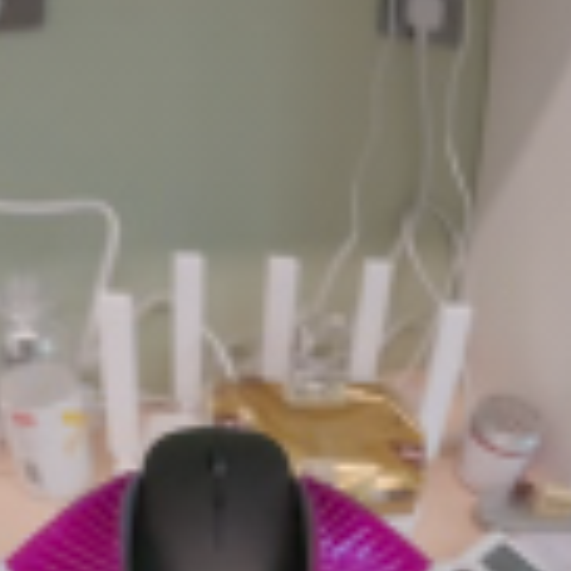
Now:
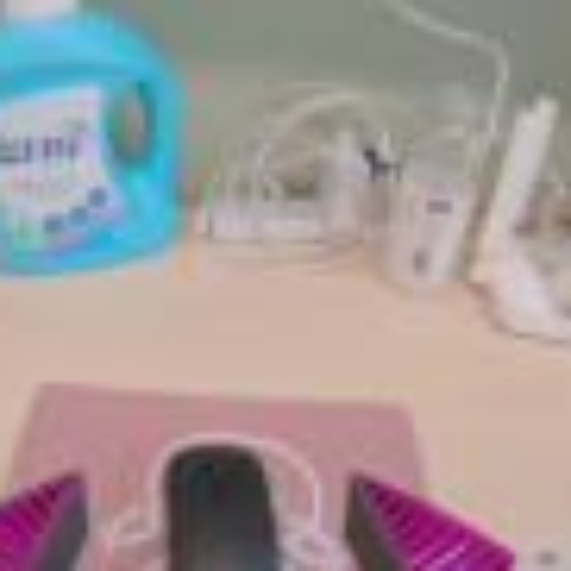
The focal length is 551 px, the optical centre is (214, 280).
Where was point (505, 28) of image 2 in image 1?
[147, 172]
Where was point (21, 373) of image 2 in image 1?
out of view
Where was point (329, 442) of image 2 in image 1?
out of view
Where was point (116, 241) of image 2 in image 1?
out of view
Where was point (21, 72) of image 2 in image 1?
out of view
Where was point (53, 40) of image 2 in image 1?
out of view
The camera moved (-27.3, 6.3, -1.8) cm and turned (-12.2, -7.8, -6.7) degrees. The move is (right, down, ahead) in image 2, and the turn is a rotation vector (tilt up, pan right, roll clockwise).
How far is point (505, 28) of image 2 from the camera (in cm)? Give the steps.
Match in image 1: (147, 172)
Lens distortion: too large to triangulate
Estimated depth: about 45.6 cm
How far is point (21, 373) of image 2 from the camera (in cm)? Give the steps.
Match in image 1: out of view, so can't triangulate
Estimated depth: about 37.9 cm
